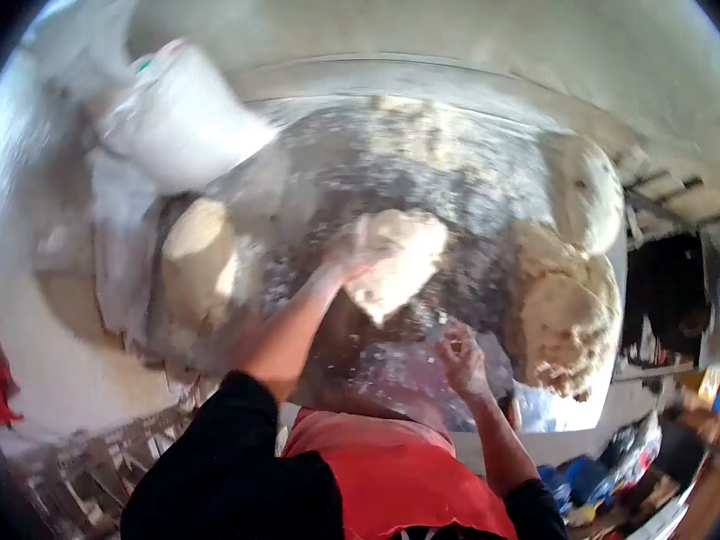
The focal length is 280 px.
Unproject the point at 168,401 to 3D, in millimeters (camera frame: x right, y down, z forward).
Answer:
(-770, 518, 812)

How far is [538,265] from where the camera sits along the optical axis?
0.490m

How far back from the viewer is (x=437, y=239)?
1.636 feet

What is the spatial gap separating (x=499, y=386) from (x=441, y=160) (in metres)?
0.526

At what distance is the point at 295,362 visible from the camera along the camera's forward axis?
360mm

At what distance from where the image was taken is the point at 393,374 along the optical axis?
21.98 inches

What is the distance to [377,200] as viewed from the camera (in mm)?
603

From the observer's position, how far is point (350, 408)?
1.803 feet

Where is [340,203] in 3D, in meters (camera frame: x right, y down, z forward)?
(-0.046, -0.157, 0.638)

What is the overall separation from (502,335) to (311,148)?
62.7cm

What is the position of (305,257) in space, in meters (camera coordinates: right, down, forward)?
(-0.120, -0.028, 0.605)

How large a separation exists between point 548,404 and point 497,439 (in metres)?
0.298

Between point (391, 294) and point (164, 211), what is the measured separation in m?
0.718

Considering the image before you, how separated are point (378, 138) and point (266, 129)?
299 mm

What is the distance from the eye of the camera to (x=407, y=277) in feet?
1.626

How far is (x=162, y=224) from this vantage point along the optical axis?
2.192 feet

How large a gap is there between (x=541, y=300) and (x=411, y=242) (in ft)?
0.945

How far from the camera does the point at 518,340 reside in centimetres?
52.4
